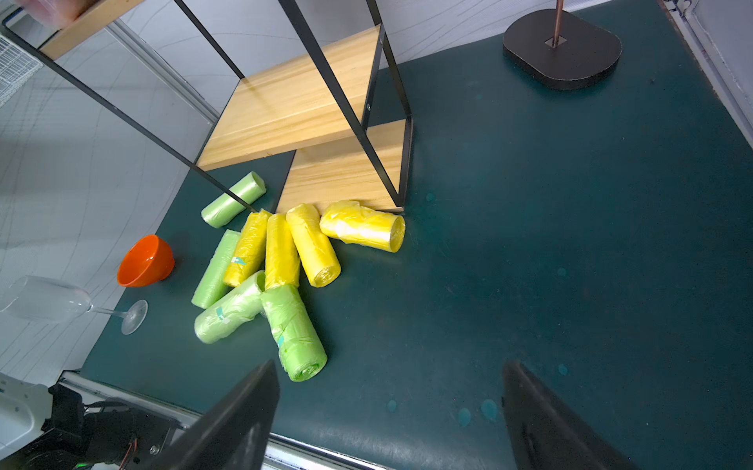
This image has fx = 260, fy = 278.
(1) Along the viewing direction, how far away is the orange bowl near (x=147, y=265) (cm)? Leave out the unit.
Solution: 60.5
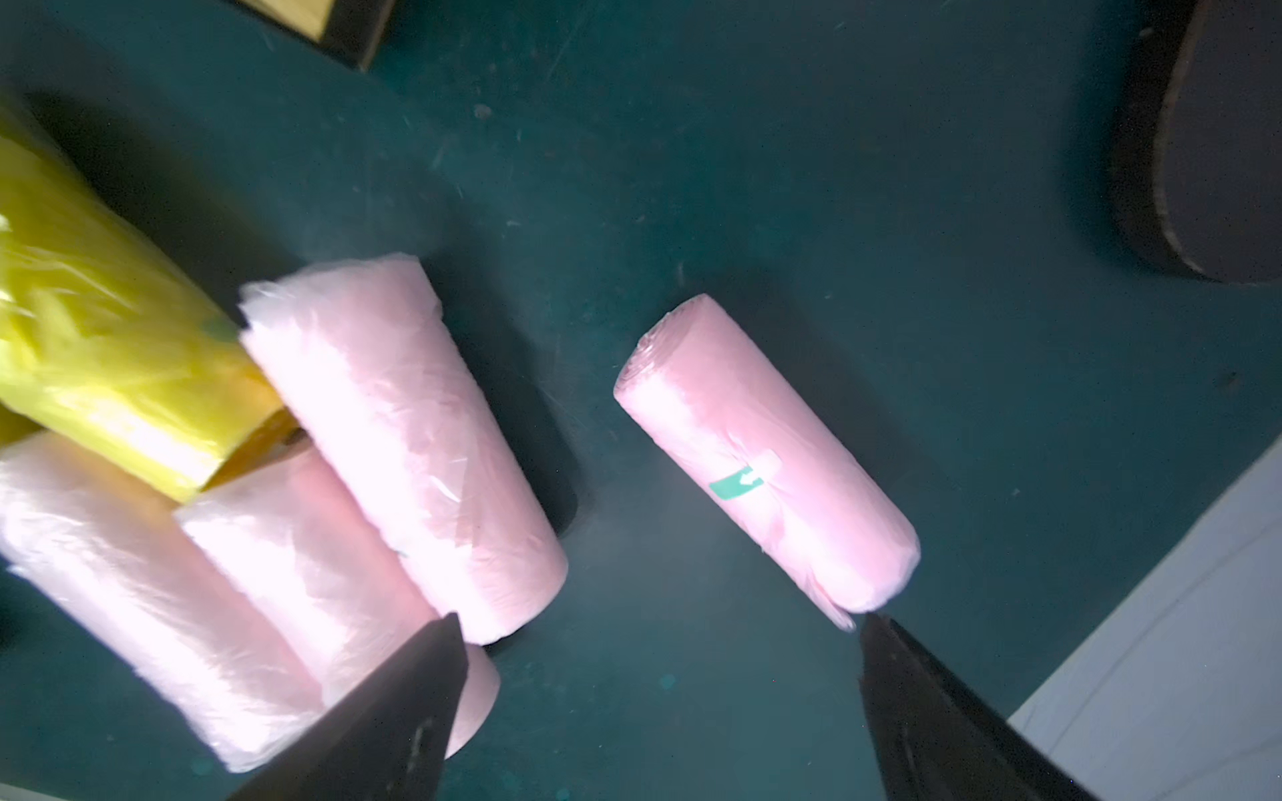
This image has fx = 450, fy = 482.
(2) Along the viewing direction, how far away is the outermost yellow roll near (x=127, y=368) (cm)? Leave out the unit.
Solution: 13.5
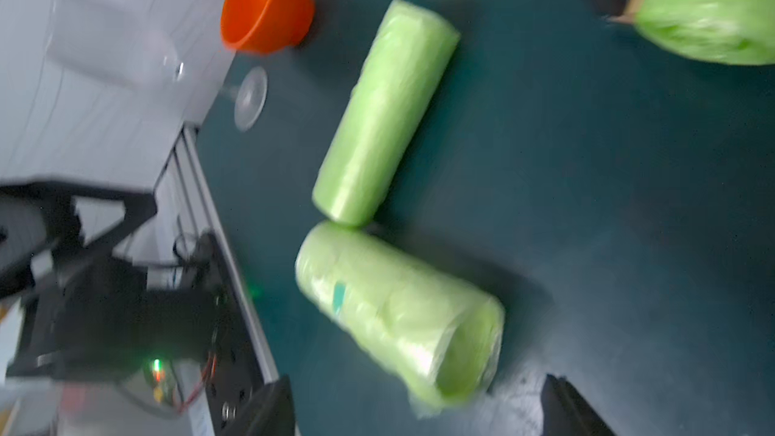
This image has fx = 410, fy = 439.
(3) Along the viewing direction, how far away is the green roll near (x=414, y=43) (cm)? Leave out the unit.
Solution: 25.3
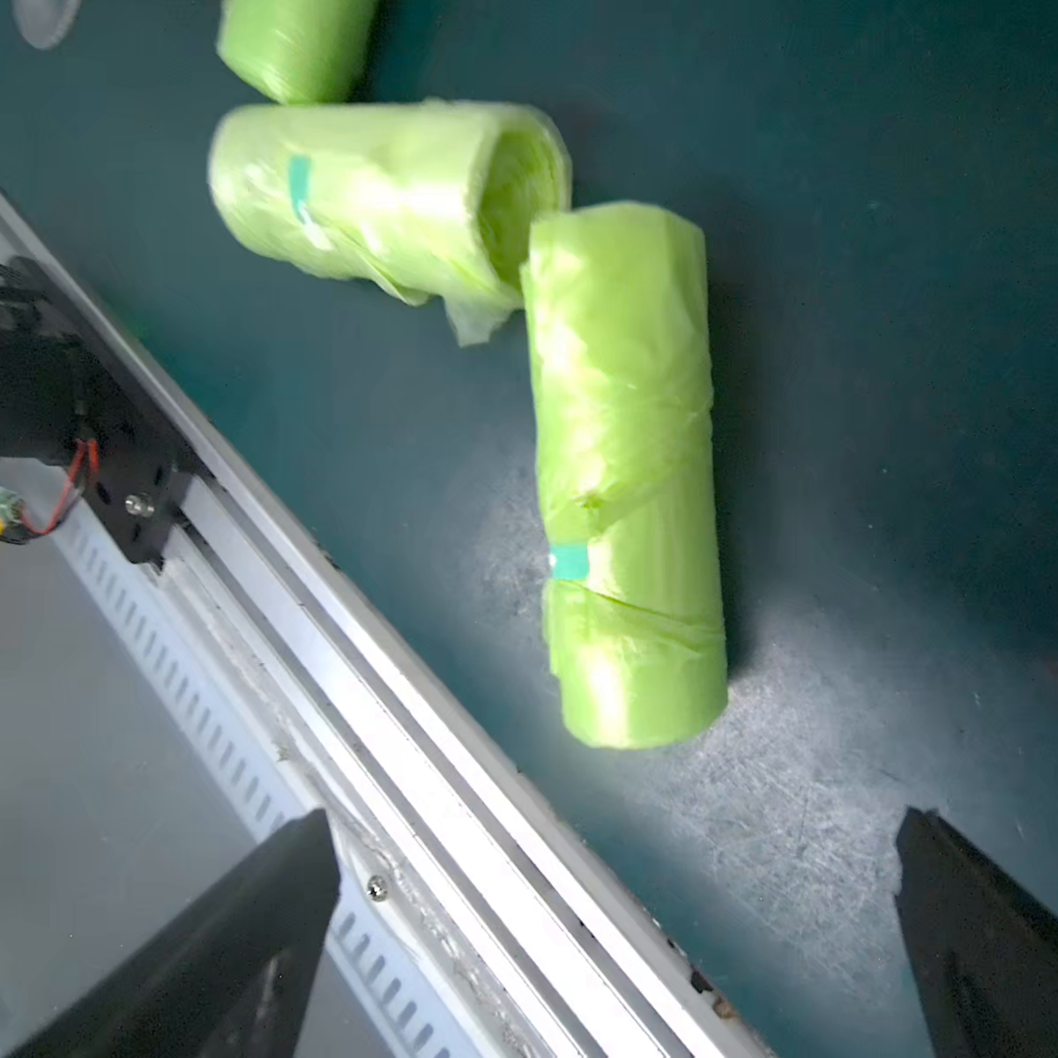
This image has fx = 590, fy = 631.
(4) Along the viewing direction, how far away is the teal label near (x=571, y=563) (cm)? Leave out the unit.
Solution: 16.0
